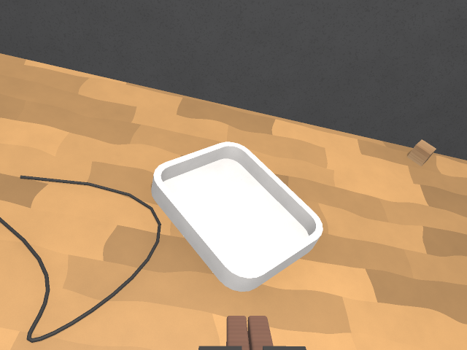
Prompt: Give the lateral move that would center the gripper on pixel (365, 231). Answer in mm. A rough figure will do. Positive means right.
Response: +154

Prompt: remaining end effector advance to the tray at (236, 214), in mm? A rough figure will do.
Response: 272

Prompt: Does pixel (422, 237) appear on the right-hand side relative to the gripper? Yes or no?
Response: yes

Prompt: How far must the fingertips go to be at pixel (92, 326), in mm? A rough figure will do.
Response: 201

